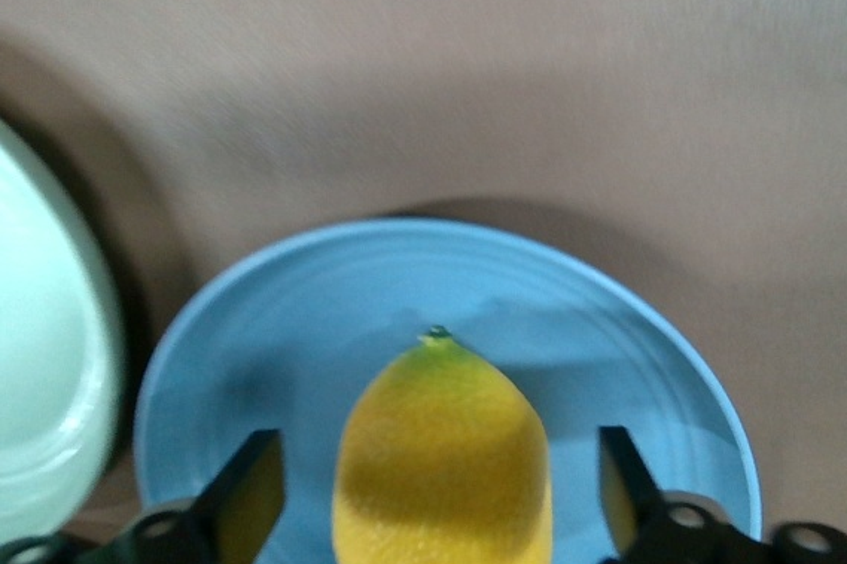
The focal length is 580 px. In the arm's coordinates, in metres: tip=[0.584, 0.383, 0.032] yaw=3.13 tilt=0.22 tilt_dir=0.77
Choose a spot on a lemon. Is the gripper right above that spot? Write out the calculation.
Lemon: at (441, 502)
Where the gripper would land: (442, 439)
Offset right in the image ≈ 0.005 m
Offset up in the image ≈ -0.002 m
Image right, in the arm's axes = (cos(yaw), sin(yaw)) = (cos(3.13), sin(3.13)) = (-1.000, 0.012)
Image up, in the arm's axes = (-sin(yaw), cos(yaw)) = (-0.012, -1.000)
Move = offset right * image right + offset up * image up = 0.005 * (-1.000, 0.012) + (-0.002) * (-0.012, -1.000) = (-0.005, 0.002) m
New position = tip + move = (0.584, 0.383) + (-0.005, 0.002) = (0.579, 0.385) m
Distance to move = sqrt((-0.005)^2 + 0.002^2) = 0.005 m
Lined up (within 0.02 m)? 0.005 < 0.02, so yes
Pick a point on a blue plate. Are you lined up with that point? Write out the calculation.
Blue plate: at (279, 345)
Where the gripper would land: (442, 439)
Offset right in the image ≈ -0.060 m
Offset up in the image ≈ 0.013 m
Image right, in the arm's axes = (cos(yaw), sin(yaw)) = (cos(3.13), sin(3.13)) = (-1.000, 0.012)
Image up, in the arm's axes = (-sin(yaw), cos(yaw)) = (-0.012, -1.000)
Move = offset right * image right + offset up * image up = -0.060 * (-1.000, 0.012) + 0.013 * (-0.012, -1.000) = (0.060, -0.014) m
New position = tip + move = (0.584, 0.383) + (0.060, -0.014) = (0.644, 0.369) m
Distance to move = sqrt(0.060^2 + (-0.014)^2) = 0.062 m
Lined up (within 0.02 m)? 0.062 >= 0.02, so no
